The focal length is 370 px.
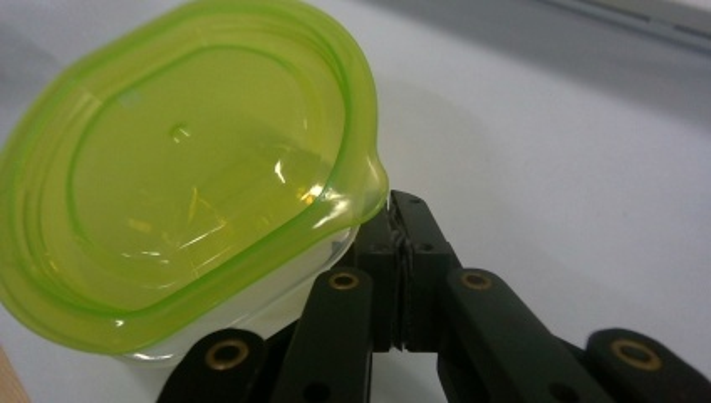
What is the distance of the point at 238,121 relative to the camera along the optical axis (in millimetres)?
166

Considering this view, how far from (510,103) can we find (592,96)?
0.108ft

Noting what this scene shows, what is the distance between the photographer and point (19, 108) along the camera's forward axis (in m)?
0.206

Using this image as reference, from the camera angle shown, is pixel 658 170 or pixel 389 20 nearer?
pixel 658 170

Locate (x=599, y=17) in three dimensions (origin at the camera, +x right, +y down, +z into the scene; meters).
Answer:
(0.113, -0.085, 0.167)

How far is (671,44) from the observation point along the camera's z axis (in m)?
0.156

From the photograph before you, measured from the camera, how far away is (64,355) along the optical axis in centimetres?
13.6

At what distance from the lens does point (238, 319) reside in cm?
11.9

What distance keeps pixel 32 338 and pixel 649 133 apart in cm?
25.4

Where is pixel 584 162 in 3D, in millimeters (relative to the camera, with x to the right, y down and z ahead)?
(89, -15, 140)

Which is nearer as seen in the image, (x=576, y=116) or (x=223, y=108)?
(x=576, y=116)

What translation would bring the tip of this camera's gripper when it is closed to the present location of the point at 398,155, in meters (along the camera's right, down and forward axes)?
(0.010, -0.026, 0.042)

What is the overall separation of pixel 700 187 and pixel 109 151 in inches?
9.44

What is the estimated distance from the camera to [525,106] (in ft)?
0.509

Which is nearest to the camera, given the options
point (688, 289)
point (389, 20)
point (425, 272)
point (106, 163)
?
point (425, 272)

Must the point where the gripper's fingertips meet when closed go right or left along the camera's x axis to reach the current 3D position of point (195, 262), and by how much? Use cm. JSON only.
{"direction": "left", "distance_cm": 6.9}

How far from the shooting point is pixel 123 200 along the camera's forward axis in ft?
0.526

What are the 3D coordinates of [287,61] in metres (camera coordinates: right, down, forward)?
(-0.031, -0.064, 0.168)

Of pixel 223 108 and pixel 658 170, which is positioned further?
pixel 223 108

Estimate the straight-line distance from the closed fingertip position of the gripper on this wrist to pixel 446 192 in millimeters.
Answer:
43

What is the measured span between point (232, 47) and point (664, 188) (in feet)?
0.624

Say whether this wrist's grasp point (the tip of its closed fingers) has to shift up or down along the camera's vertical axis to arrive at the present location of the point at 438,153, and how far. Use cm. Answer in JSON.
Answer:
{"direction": "up", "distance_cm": 2.6}

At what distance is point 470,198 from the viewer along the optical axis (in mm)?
141

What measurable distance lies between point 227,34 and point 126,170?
0.080 m

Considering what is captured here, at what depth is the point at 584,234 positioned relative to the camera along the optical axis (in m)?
0.128

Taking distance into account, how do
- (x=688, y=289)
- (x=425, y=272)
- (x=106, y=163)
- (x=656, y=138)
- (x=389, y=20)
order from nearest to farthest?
(x=425, y=272) → (x=688, y=289) → (x=656, y=138) → (x=106, y=163) → (x=389, y=20)

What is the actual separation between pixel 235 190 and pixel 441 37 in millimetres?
124
